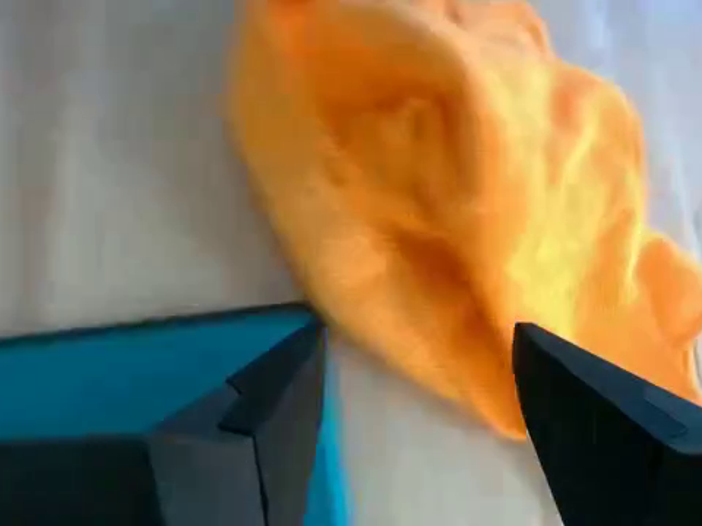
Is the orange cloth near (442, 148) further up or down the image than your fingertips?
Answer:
In the image, the orange cloth near (442, 148) appears further up.
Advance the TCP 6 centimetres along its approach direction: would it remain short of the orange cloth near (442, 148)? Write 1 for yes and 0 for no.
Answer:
1
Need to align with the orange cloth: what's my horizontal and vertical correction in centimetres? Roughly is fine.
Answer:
Right by 1 centimetre; up by 4 centimetres.
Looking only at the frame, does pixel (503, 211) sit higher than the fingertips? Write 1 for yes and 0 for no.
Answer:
1.
